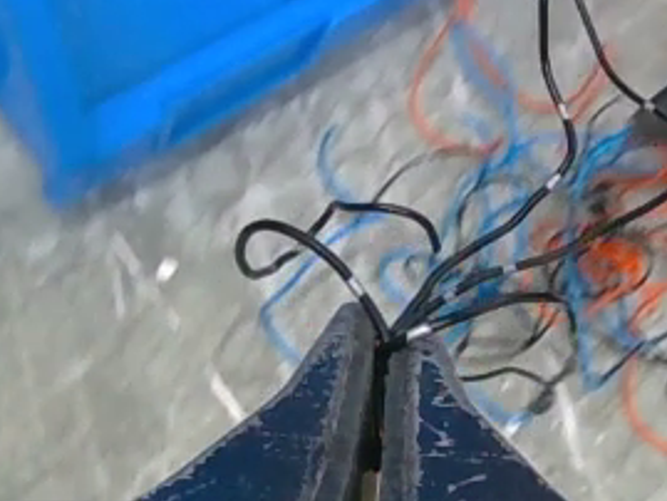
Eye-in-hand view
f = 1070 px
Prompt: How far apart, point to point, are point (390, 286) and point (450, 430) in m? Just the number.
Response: 0.317

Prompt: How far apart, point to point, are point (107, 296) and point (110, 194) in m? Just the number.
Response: 0.038

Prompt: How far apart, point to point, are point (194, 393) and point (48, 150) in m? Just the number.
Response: 0.099

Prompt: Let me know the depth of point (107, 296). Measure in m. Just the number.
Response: 0.383

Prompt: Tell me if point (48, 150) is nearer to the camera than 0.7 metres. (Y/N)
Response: Y.

